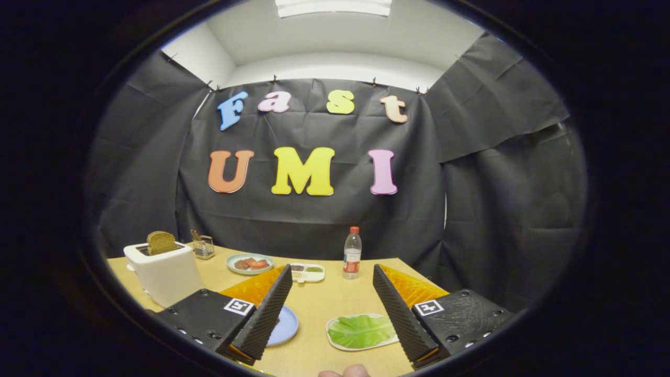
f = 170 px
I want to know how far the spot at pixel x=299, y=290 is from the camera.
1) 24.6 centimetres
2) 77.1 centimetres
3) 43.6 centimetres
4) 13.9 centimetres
3) 43.6 centimetres
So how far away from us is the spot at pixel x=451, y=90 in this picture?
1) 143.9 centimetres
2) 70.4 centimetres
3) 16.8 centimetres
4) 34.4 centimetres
2) 70.4 centimetres
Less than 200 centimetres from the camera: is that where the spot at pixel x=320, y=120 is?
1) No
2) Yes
2) Yes
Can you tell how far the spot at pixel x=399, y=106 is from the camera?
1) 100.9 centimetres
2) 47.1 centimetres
1) 100.9 centimetres
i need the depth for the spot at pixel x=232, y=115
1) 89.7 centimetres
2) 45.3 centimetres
1) 89.7 centimetres
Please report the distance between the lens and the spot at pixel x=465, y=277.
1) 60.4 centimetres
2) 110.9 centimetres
1) 60.4 centimetres
